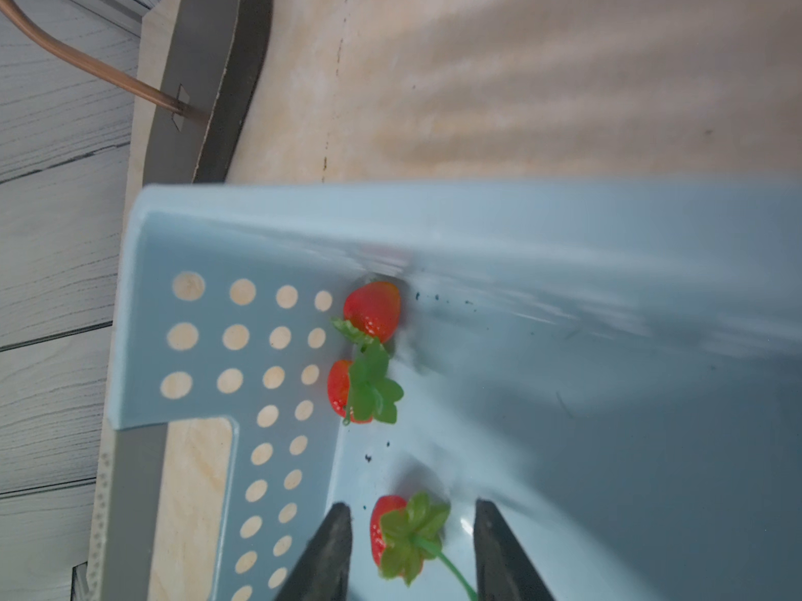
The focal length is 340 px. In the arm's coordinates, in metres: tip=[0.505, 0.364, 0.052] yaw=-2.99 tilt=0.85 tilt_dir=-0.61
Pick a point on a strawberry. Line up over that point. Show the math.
Strawberry: pixel (371, 310)
Where the gripper would land: (469, 472)
Gap right in the image ≈ -0.032 m
Gap up in the image ≈ 0.051 m
Image right, in the arm's axes = (cos(yaw), sin(yaw)) = (cos(-2.99), sin(-2.99)) = (-0.989, -0.151)
Image up, in the arm's axes = (-sin(yaw), cos(yaw)) = (0.151, -0.989)
Move = gap right * image right + gap up * image up = -0.032 * (-0.989, -0.151) + 0.051 * (0.151, -0.989) = (0.039, -0.046) m
Goal = tip + move = (0.505, 0.364) + (0.039, -0.046) = (0.544, 0.318) m
Length of the move = sqrt(0.039^2 + (-0.046)^2) = 0.060 m
Lined up before moving (within 0.02 m)? 0.060 >= 0.02, so no
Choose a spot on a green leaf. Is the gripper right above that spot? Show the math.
Green leaf: pixel (343, 325)
Where the gripper would land: (469, 472)
Gap right in the image ≈ -0.042 m
Gap up in the image ≈ 0.047 m
Image right, in the arm's axes = (cos(yaw), sin(yaw)) = (cos(-2.99), sin(-2.99)) = (-0.989, -0.151)
Image up, in the arm's axes = (-sin(yaw), cos(yaw)) = (0.151, -0.989)
Move = gap right * image right + gap up * image up = -0.042 * (-0.989, -0.151) + 0.047 * (0.151, -0.989) = (0.049, -0.040) m
Goal = tip + move = (0.505, 0.364) + (0.049, -0.040) = (0.554, 0.324) m
Length of the move = sqrt(0.049^2 + (-0.040)^2) = 0.063 m
Lined up (within 0.02 m)? 0.063 >= 0.02, so no
